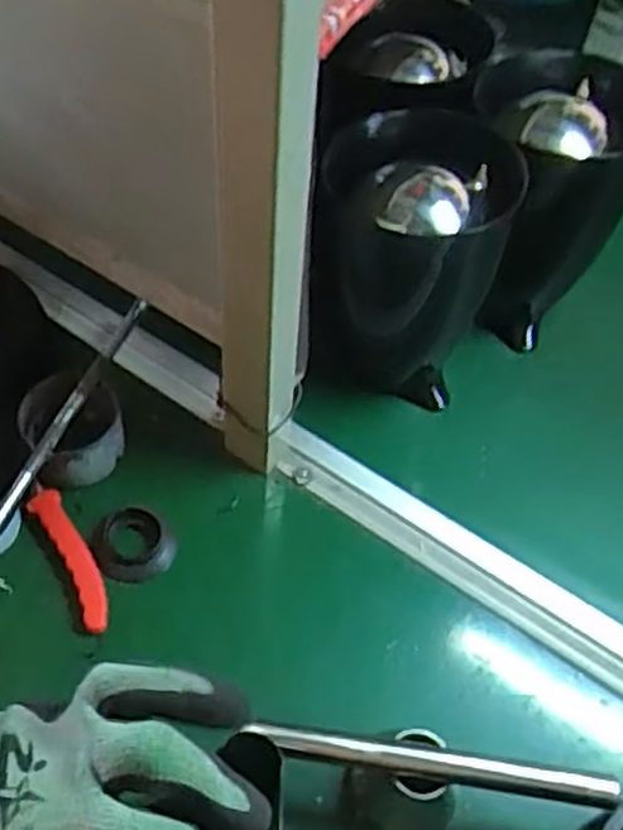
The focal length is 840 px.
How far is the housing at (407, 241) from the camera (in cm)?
62.9
